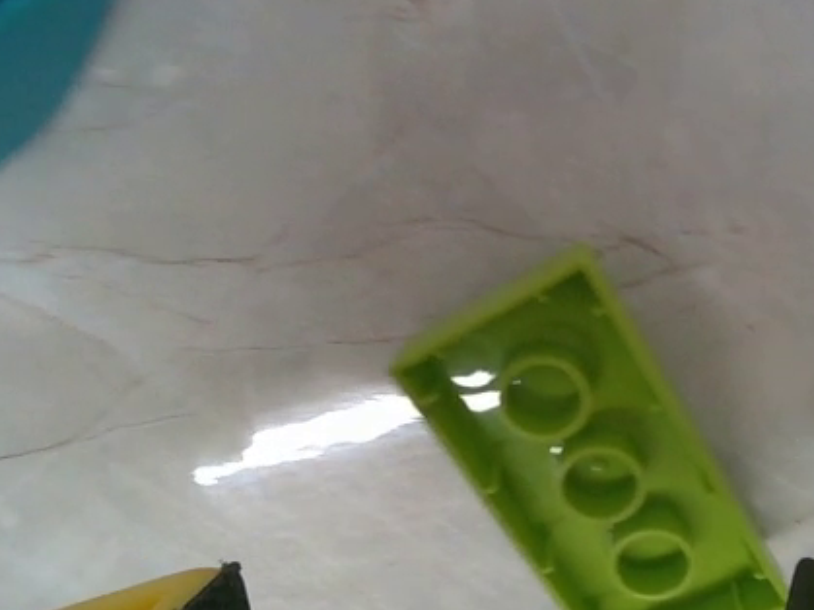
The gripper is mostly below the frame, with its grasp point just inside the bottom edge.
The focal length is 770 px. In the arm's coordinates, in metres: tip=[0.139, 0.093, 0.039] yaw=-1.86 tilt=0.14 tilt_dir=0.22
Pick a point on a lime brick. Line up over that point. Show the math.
Lime brick: at (591, 463)
Spot straight below the gripper: (525, 504)
Error right in the picture ≈ 0.009 m
Error up in the picture ≈ 0.007 m
Picture right, in the arm's axes = (cos(yaw), sin(yaw)) = (cos(-1.86), sin(-1.86)) = (-0.285, -0.958)
Picture up, in the arm's axes = (-sin(yaw), cos(yaw)) = (0.958, -0.285)
Move = error right * picture right + error up * picture up = 0.009 * (-0.285, -0.958) + 0.007 * (0.958, -0.285) = (0.004, -0.011) m
New position = tip + move = (0.139, 0.093) + (0.004, -0.011) = (0.143, 0.082) m
Distance to move = sqrt(0.004^2 + (-0.011)^2) = 0.012 m
Already lined up (within 0.02 m)? 0.012 < 0.02, so yes
